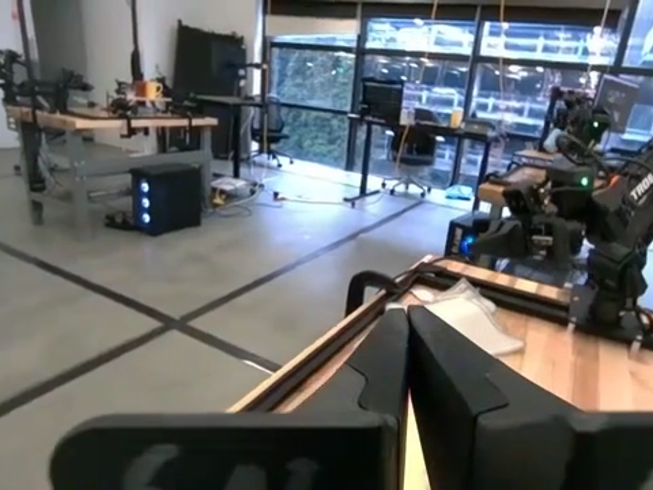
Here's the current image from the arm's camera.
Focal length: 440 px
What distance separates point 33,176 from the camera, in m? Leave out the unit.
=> 3.241
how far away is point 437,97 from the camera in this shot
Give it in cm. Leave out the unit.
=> 461.7
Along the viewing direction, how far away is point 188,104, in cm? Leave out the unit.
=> 357.6
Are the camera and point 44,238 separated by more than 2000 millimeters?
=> yes
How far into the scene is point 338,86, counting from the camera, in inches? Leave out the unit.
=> 202.2
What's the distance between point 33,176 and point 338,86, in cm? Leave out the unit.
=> 319.4
